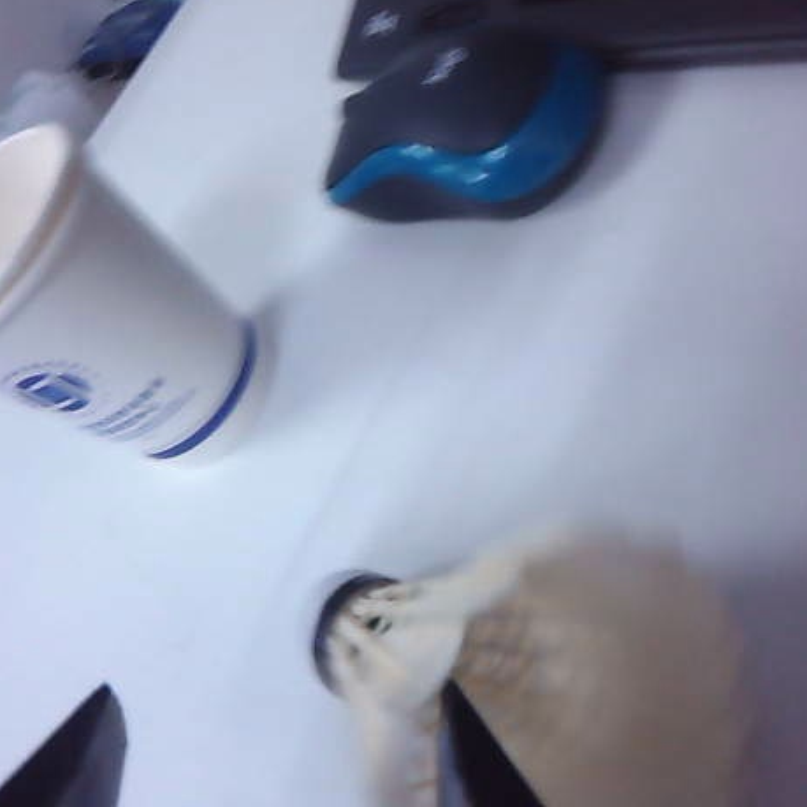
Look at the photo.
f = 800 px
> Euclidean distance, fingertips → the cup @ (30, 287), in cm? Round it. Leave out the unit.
13
